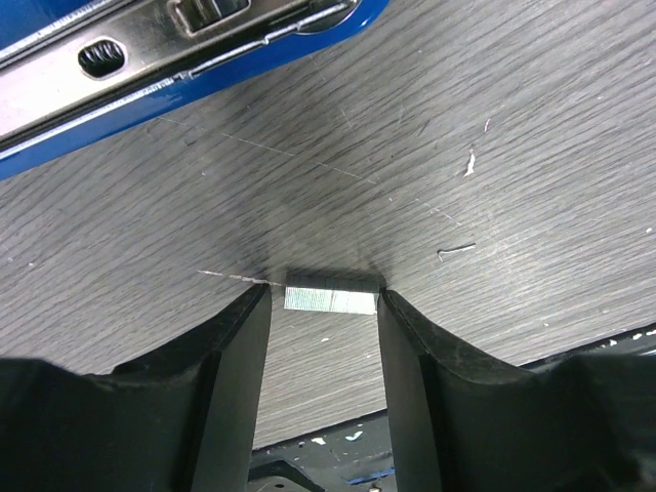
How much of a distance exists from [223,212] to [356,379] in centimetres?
10.9

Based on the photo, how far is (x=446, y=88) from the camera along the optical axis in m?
0.10

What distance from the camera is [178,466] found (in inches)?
2.58

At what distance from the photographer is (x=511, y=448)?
50 millimetres

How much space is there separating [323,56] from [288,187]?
0.128ft

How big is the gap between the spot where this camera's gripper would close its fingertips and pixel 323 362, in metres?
0.05

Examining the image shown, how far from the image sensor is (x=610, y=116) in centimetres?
11.0

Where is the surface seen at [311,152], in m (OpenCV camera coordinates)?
(-0.005, -0.027, 0.116)

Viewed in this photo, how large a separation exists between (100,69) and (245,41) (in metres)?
0.03

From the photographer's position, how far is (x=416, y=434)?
0.284ft

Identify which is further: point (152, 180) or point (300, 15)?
point (152, 180)

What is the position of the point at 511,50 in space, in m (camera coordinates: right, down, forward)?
(0.046, -0.049, 0.099)

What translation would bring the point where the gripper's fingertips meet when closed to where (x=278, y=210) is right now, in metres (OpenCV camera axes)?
(-0.014, -0.029, -0.021)

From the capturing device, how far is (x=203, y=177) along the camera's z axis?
12.0 cm

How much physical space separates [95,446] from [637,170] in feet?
0.49

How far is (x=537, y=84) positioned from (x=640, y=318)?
12.3 centimetres

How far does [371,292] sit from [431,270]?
23 mm

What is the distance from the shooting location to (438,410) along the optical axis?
0.07 metres

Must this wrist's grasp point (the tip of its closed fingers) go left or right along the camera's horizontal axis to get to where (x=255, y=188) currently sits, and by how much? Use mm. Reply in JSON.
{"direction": "left", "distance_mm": 20}

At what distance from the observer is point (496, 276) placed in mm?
150

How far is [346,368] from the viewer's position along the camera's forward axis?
0.19 metres

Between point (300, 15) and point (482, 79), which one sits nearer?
point (300, 15)

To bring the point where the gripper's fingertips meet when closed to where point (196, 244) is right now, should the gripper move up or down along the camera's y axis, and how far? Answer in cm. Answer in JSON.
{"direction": "up", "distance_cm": 1.8}

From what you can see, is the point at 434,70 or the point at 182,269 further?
the point at 182,269

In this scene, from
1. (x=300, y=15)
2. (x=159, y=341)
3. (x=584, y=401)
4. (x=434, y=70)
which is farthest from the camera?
(x=159, y=341)

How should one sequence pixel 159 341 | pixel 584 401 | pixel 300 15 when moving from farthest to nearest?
pixel 159 341, pixel 300 15, pixel 584 401

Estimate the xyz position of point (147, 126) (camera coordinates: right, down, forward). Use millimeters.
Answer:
(-50, -33, 109)
